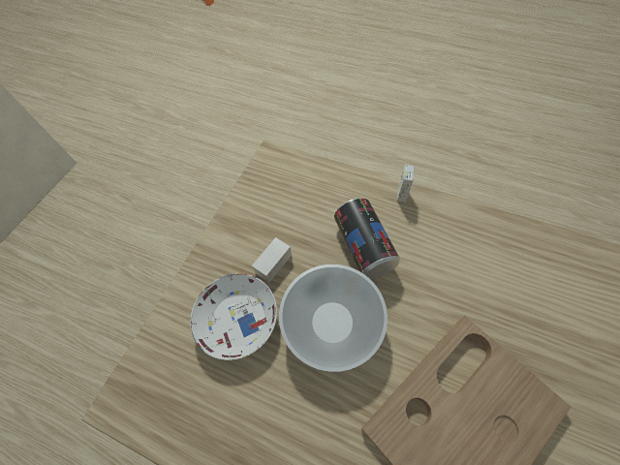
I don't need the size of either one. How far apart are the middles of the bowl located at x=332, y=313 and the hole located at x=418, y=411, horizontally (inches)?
6
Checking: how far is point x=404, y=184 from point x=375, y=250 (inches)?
6
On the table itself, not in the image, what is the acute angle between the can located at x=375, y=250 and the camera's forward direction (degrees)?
15
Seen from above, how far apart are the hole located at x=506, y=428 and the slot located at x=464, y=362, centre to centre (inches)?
3
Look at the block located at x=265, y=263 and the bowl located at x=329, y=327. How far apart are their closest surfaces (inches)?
2
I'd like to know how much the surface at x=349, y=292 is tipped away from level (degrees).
46
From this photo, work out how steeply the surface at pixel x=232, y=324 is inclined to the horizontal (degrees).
0
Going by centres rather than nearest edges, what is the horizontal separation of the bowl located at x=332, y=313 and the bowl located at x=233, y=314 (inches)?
6
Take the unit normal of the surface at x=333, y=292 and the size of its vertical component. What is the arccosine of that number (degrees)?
44
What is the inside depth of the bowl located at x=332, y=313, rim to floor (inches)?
2
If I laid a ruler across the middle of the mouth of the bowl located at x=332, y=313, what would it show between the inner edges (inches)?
6
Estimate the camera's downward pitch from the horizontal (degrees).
61
